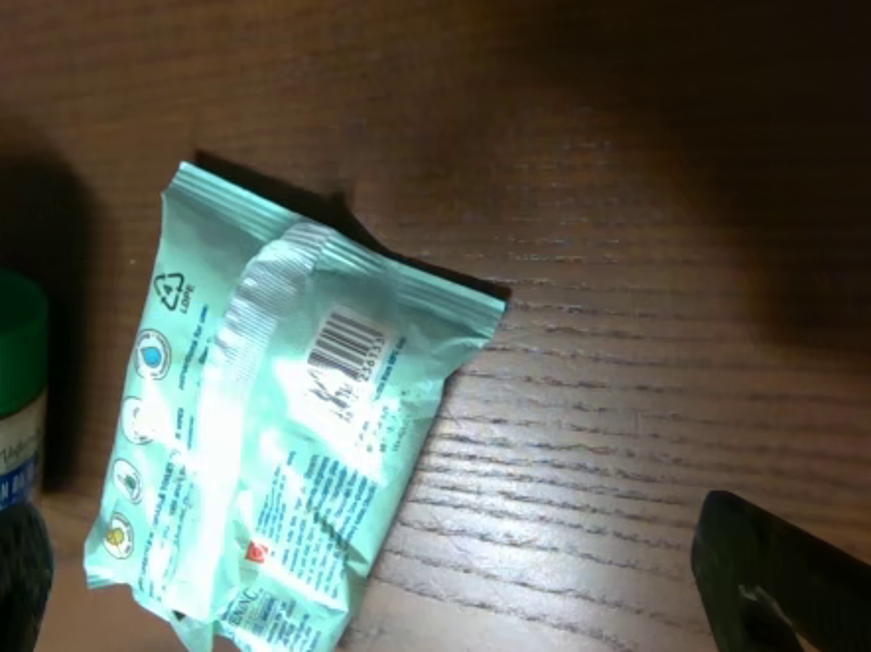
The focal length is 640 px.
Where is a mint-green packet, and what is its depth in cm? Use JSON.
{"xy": [302, 343], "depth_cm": 14.2}
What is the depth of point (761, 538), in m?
0.08
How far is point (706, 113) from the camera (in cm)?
11.9
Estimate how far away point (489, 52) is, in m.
0.13
